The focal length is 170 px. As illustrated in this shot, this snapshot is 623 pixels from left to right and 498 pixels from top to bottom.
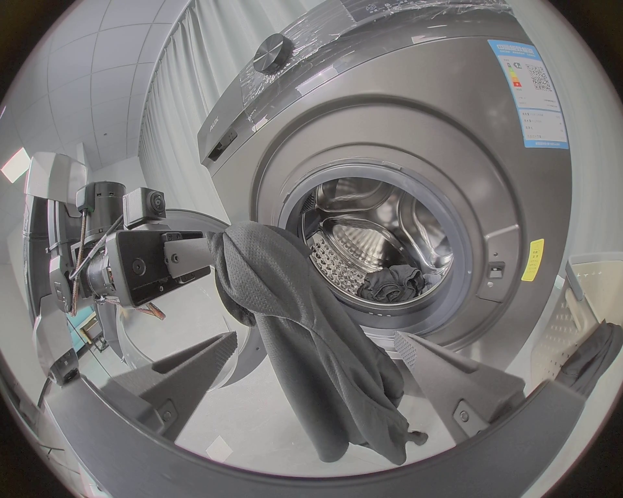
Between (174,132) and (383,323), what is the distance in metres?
2.346

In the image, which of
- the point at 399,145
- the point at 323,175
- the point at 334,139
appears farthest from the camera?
the point at 323,175

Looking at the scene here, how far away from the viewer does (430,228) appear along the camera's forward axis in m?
0.418

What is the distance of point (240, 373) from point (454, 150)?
58.5cm

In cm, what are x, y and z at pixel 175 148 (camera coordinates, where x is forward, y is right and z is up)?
(138.5, -154.0, 111.9)

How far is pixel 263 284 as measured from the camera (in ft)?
0.324

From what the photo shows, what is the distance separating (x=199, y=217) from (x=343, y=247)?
0.472 m

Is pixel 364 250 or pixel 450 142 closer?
pixel 450 142

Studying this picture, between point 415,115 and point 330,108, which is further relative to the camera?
point 330,108

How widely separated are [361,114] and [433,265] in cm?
49.3

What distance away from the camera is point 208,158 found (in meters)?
0.316

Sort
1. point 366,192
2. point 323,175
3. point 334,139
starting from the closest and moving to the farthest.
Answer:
1. point 334,139
2. point 323,175
3. point 366,192

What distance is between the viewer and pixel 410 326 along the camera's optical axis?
10.04 inches

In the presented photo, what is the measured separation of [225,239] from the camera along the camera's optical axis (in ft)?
0.345

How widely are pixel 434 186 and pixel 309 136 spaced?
0.166 m

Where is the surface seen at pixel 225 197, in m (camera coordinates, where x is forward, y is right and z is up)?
(0.365, -0.208, 0.121)

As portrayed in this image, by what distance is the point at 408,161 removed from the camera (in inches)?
6.08

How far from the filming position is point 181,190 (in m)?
1.665

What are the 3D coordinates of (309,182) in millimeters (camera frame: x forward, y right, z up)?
(230, -4, 93)

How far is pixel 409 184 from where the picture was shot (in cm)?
16.2

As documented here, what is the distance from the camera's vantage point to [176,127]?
1.202 metres

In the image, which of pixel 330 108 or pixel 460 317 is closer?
pixel 330 108

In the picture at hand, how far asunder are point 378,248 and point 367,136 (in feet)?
1.427
